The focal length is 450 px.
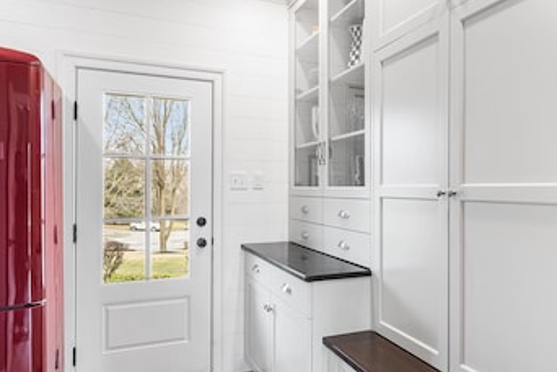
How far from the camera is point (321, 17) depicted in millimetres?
2680

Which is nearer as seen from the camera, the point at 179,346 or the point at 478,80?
the point at 478,80

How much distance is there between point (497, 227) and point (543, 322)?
0.30m

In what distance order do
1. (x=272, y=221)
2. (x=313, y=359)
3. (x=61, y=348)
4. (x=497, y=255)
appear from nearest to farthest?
(x=497, y=255) < (x=313, y=359) < (x=61, y=348) < (x=272, y=221)

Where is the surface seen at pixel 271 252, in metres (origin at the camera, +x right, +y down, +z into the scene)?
(-0.03, 0.41, 2.82)

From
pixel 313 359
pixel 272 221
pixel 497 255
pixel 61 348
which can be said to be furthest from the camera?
pixel 272 221

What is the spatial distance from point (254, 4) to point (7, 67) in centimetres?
174

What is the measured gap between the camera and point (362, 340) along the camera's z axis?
196 centimetres

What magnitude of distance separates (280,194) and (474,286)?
6.45 ft

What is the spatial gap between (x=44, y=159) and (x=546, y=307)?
7.04 ft

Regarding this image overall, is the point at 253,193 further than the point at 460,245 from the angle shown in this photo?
Yes

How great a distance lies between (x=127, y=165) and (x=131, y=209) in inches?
11.0

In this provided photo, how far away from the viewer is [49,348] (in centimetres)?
244

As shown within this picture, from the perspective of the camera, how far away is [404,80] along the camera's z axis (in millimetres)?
1837

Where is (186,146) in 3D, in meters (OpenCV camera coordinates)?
(-0.60, -0.27, 3.10)

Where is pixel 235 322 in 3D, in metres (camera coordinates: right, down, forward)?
(-0.28, 0.94, 3.16)

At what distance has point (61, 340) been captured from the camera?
276 centimetres

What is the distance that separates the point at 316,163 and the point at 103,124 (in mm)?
1342

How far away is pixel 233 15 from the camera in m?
3.20

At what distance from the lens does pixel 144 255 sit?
300cm

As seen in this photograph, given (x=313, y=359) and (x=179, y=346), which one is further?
(x=179, y=346)

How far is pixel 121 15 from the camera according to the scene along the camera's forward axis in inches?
117

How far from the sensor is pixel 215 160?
3138mm
